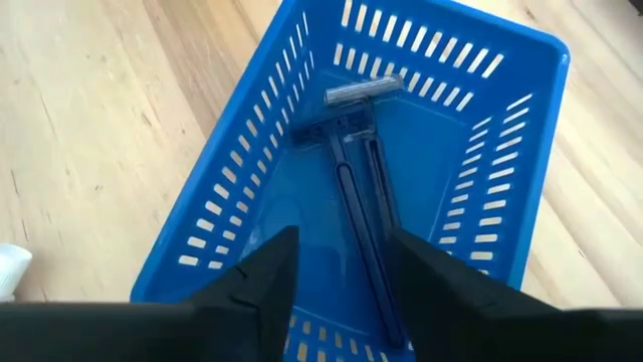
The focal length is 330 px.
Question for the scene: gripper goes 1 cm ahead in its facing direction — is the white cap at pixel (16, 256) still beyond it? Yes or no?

Yes

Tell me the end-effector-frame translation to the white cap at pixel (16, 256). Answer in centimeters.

Left 14.1 cm, then down 2.4 cm, then forward 2.4 cm

